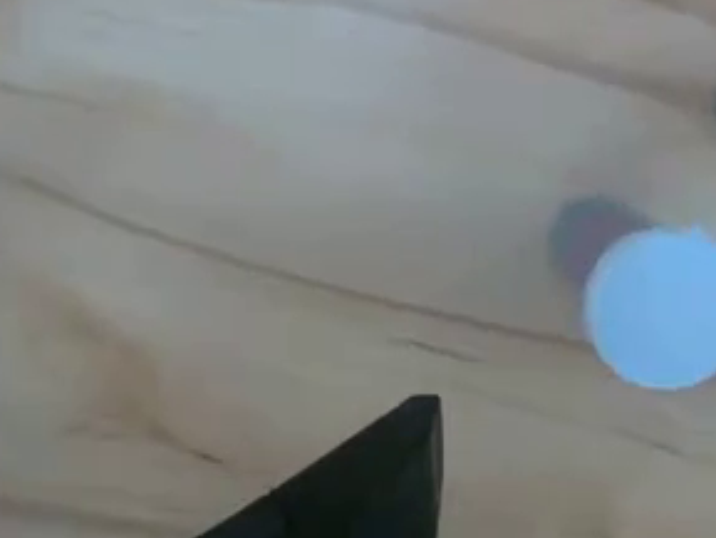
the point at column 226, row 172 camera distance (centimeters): 18.8
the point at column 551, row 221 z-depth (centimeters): 18.3
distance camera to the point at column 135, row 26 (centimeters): 18.3
